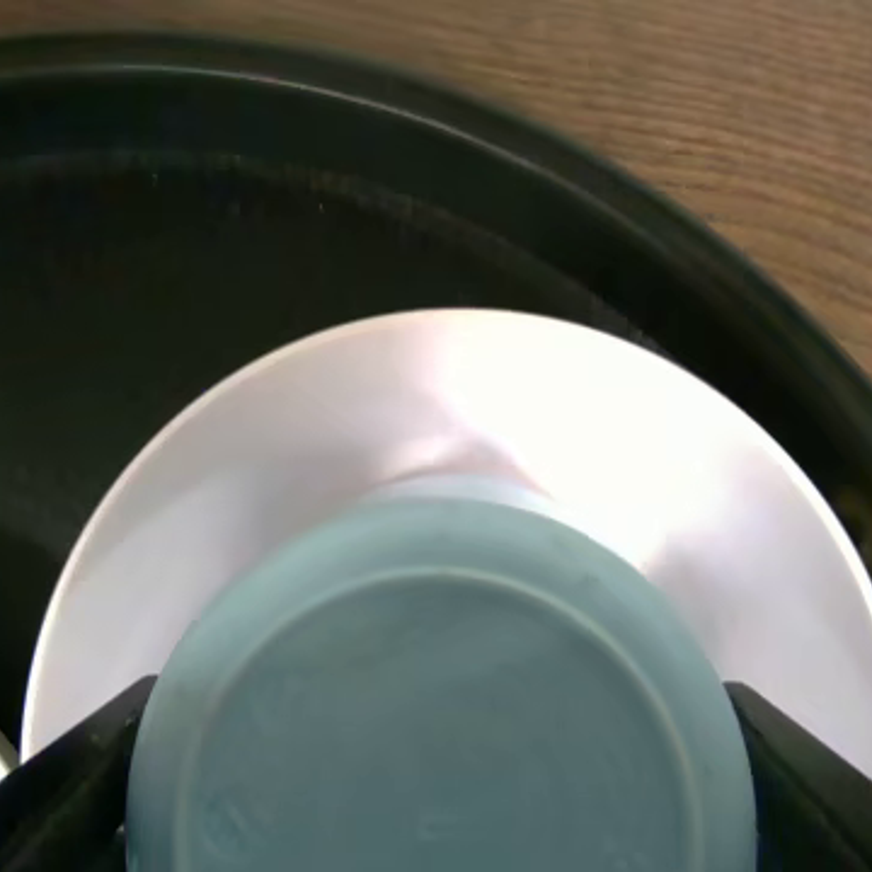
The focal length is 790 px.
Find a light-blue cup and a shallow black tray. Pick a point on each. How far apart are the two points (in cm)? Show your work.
Light-blue cup: at (442, 703), depth ≈ 7.2 cm
Shallow black tray: at (1, 233), depth ≈ 17.0 cm
Difference across the image ≈ 11.6 cm
Depth difference = 17.0 - 7.2 = 9.8 cm
Total distance = √(difference across the image² + depth difference²) = √(11.6² + 9.8²) = 15.2 cm
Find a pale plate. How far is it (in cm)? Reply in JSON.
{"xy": [451, 391], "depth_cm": 12.2}
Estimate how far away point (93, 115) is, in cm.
16.6
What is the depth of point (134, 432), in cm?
16.2
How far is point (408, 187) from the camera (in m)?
0.16
